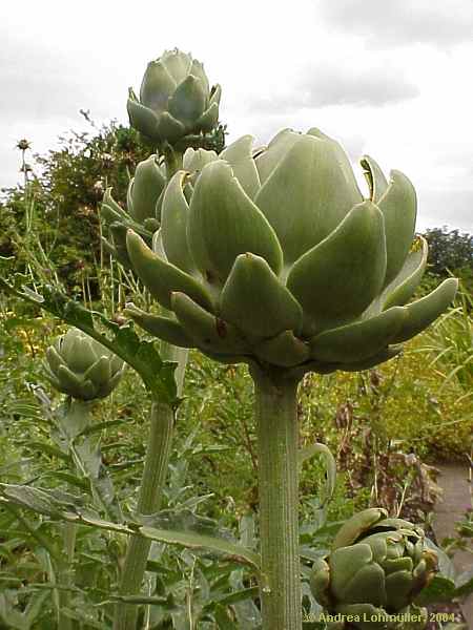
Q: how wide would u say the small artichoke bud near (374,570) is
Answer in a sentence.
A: Edge to edge, the small artichoke bud near (374,570) spans 55 mm.
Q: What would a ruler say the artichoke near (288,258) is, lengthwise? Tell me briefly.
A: Lengthwise, the artichoke near (288,258) comes in at around 131 mm.
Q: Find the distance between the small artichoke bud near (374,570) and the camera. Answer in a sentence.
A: The depth of the small artichoke bud near (374,570) is 462 mm.
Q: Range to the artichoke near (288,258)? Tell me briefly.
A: The artichoke near (288,258) is at a depth of 429 mm.
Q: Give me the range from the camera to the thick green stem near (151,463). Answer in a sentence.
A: The picture puts the thick green stem near (151,463) at a depth of 587 mm.
